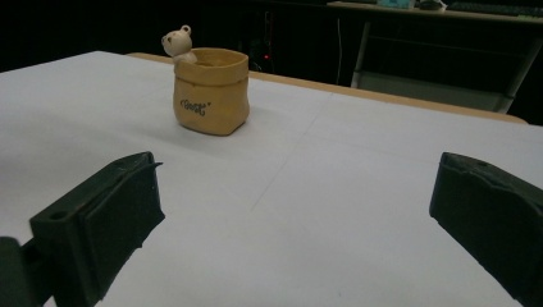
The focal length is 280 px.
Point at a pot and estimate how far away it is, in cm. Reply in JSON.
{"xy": [210, 91], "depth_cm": 27.6}
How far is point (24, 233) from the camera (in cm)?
18.5
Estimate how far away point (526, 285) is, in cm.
6.3
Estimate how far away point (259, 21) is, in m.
1.980
